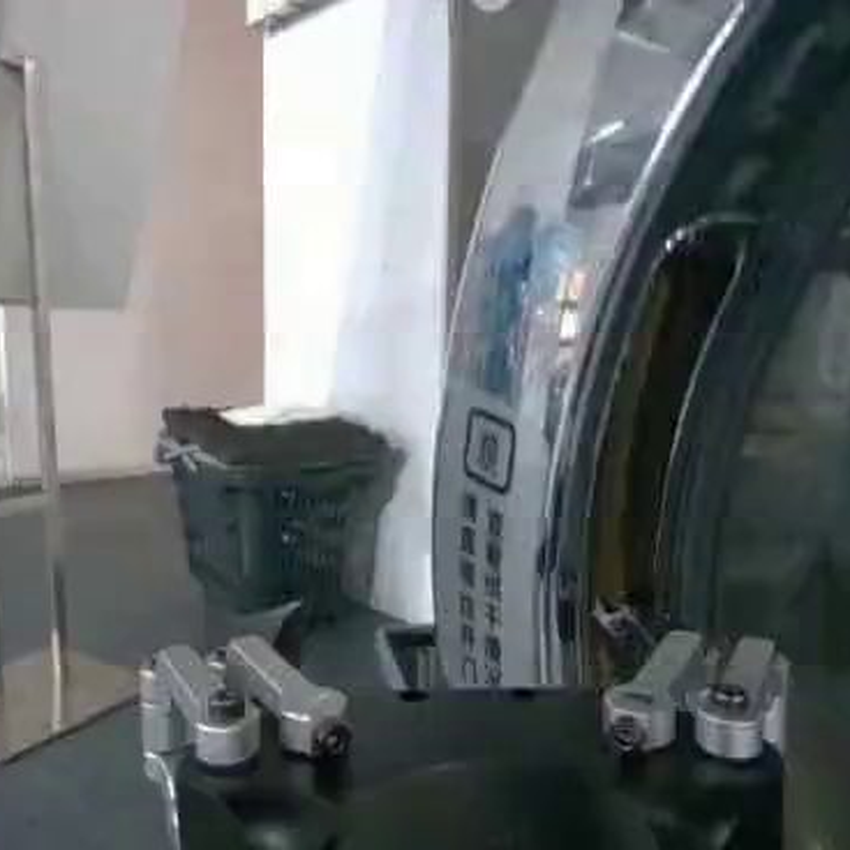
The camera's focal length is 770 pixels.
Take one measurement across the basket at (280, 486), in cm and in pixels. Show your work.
True span: about 41.7 cm
Edges: (182, 510), (378, 523)
Span in pixels = sqrt((378 - 182)^2 + (523 - 510)^2) = 196 px
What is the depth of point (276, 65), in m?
1.997
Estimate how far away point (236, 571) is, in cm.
145.3
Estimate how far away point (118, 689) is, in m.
1.214
